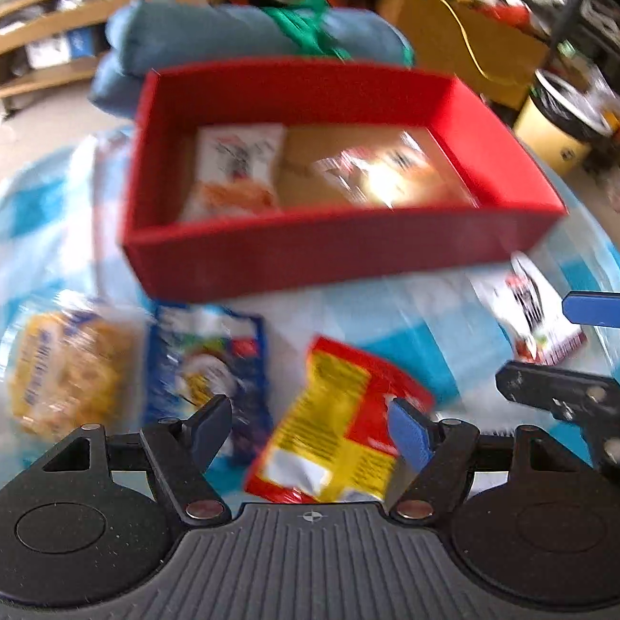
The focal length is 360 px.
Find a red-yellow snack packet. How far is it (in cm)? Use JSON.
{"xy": [337, 429], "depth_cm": 17.2}
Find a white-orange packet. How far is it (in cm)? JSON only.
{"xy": [237, 172], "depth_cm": 22.7}
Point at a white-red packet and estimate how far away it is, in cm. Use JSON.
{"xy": [532, 310], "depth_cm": 22.2}
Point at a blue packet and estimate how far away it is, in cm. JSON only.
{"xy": [208, 363], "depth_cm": 18.1}
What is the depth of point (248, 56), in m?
0.271
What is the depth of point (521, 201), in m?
0.239
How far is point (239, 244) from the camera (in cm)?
16.5
